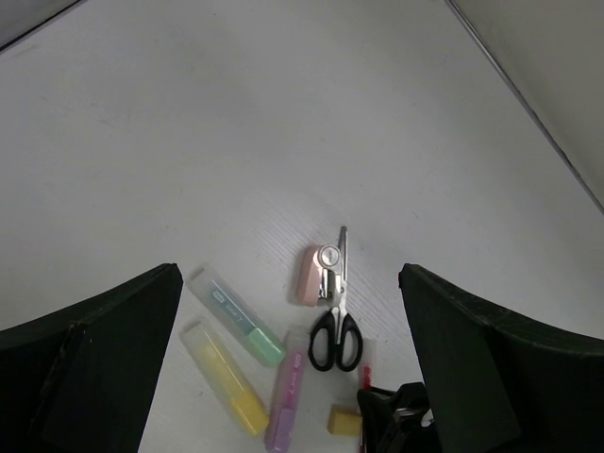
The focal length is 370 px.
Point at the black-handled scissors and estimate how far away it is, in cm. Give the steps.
Position in the image: (336, 321)
Endpoints: (335, 248), (335, 365)
Size in the image = 365 - 248 = 117 px
Actual size ≈ 12.8 cm
Distance from the camera = focal length × actual size / size in the image = 370 × 12.8 / 117 = 40.5 cm
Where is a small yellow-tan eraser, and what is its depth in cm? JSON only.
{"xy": [344, 420], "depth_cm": 38.5}
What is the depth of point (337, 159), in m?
0.423
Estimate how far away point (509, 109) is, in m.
0.542
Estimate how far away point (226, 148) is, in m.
0.376
